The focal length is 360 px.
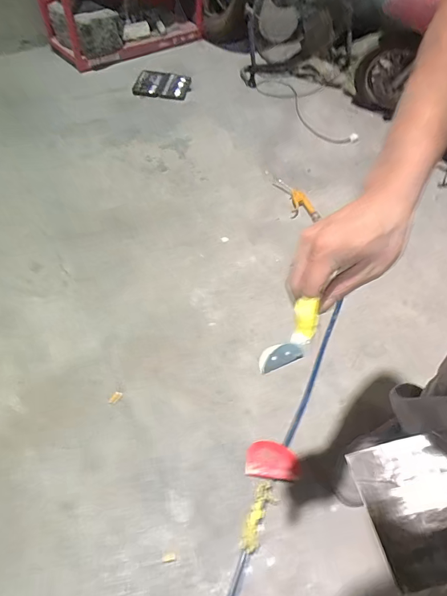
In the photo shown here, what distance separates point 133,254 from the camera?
1.10 m

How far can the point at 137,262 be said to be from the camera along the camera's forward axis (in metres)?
1.09

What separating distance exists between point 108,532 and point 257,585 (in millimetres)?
294

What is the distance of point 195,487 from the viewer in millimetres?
753

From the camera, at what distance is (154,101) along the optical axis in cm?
155.7

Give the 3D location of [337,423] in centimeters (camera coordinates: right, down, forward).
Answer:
(26.8, 29.4, 85.2)

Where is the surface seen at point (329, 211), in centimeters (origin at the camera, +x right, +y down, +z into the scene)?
(37.5, -30.9, 129.2)

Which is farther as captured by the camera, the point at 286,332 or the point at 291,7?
the point at 291,7

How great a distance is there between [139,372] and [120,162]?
2.715ft

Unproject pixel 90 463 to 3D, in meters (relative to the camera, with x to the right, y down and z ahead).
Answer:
(-0.278, 0.346, 0.760)

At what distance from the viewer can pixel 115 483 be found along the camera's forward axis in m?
0.74

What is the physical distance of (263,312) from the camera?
1.02 metres

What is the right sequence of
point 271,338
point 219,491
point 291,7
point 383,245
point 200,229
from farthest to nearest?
point 291,7, point 200,229, point 271,338, point 219,491, point 383,245

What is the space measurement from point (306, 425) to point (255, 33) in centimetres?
191.8

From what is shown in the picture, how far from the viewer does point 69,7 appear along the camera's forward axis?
1428mm

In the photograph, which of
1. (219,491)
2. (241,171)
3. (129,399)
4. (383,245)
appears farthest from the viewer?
(241,171)

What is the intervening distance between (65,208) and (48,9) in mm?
936

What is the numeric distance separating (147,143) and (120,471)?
45.43 inches

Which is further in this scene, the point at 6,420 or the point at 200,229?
the point at 200,229

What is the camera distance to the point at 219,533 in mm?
704

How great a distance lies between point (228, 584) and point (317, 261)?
0.65 meters

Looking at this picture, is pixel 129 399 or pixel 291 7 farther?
pixel 291 7

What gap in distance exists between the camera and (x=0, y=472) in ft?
2.41
